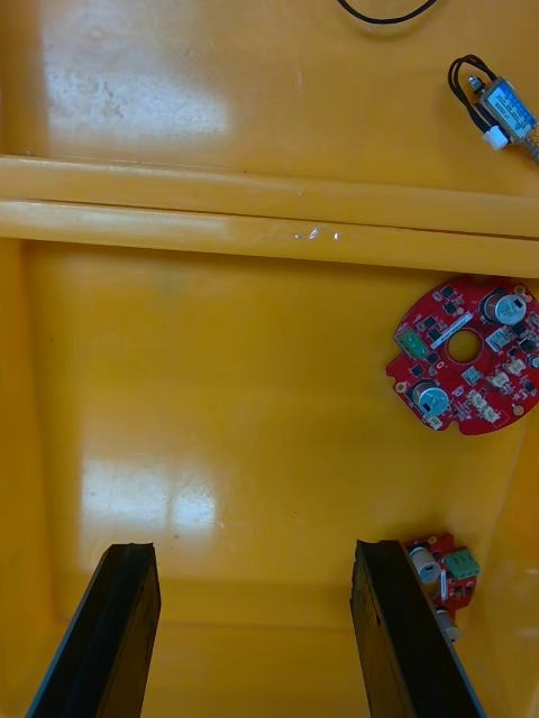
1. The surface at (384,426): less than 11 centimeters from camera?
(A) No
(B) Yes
(A)
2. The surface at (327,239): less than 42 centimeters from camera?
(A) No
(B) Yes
(B)
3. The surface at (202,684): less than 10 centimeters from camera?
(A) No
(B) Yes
(A)
